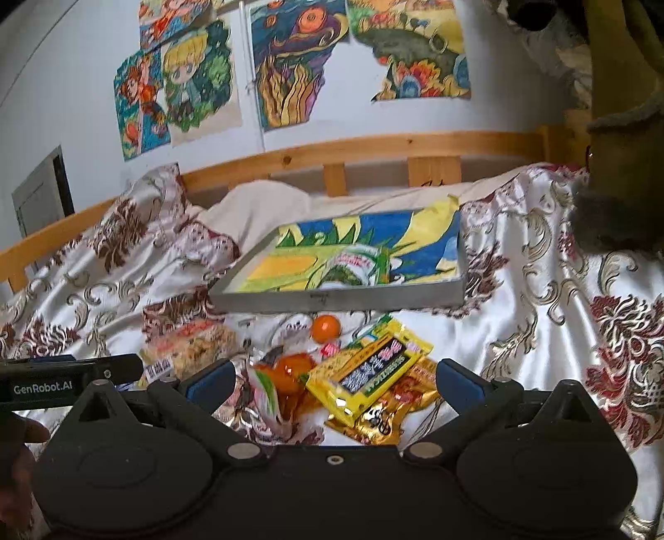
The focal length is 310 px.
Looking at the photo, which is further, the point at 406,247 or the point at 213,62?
the point at 213,62

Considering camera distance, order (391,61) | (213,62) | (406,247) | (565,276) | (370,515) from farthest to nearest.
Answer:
1. (213,62)
2. (391,61)
3. (406,247)
4. (565,276)
5. (370,515)

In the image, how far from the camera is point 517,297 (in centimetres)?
29.2

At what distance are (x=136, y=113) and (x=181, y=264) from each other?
0.704 metres

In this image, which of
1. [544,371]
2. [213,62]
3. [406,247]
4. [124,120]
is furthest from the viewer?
[124,120]

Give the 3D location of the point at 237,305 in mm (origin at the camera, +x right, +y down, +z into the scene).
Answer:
(-139, 26, 426)

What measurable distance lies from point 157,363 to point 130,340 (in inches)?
4.99

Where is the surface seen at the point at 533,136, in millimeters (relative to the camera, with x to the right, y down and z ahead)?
(436, -334, 523)

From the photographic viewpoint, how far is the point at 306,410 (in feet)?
0.827

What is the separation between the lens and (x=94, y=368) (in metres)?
0.133

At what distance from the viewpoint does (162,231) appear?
60.0cm

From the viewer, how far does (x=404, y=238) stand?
510mm

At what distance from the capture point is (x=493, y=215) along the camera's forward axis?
0.456 m

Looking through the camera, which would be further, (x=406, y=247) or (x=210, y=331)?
(x=406, y=247)

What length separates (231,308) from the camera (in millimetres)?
432

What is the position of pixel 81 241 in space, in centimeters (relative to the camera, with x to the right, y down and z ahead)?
(-56.1, -10.1, 51.0)

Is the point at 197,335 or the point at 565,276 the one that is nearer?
the point at 565,276

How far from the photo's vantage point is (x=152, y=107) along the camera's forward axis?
2.404 feet

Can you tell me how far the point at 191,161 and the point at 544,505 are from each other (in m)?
0.980

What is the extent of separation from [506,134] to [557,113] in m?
0.189

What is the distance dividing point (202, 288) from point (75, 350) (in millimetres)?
224

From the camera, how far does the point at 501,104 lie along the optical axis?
558 mm

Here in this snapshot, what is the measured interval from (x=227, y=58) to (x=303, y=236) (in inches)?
22.41
